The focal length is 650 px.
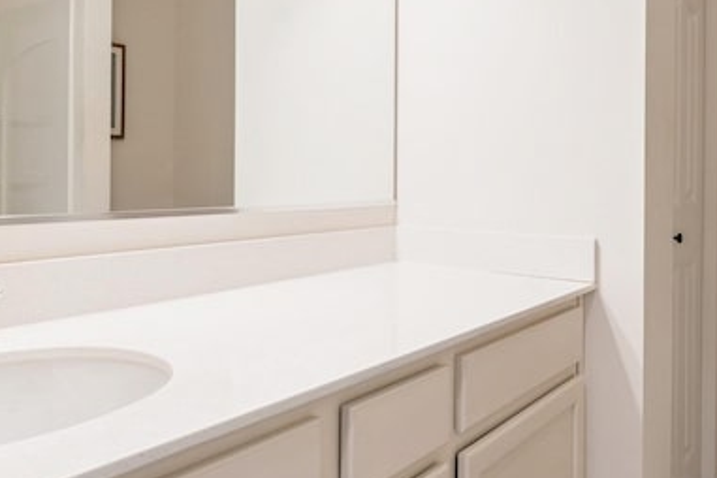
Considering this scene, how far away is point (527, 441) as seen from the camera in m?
1.26

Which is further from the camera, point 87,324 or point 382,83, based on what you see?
point 382,83

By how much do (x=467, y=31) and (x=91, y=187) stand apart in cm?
101

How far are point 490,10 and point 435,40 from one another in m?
0.18

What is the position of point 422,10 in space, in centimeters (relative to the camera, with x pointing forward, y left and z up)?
(174, -18, 63)

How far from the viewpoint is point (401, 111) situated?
1.81m

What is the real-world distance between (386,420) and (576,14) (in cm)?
105

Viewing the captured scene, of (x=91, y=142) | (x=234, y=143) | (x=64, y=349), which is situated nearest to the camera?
(x=64, y=349)

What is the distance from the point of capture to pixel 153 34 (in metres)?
1.28

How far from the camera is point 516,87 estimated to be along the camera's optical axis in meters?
1.57

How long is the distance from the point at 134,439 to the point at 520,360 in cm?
80

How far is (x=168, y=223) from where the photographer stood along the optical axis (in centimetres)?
129

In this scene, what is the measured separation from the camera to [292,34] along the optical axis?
162 cm

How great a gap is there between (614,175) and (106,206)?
1068 mm

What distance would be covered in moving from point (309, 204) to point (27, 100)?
72 centimetres

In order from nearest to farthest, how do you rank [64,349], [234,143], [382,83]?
[64,349]
[234,143]
[382,83]

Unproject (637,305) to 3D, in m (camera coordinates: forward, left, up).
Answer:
(1.44, -0.61, -0.14)

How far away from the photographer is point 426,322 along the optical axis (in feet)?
3.57

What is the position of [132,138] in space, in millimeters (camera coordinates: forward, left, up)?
(1250, 440, 197)

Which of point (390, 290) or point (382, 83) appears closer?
point (390, 290)

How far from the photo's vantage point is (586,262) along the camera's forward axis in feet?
4.87

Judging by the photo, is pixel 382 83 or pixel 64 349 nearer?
pixel 64 349

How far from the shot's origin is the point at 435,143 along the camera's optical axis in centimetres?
174
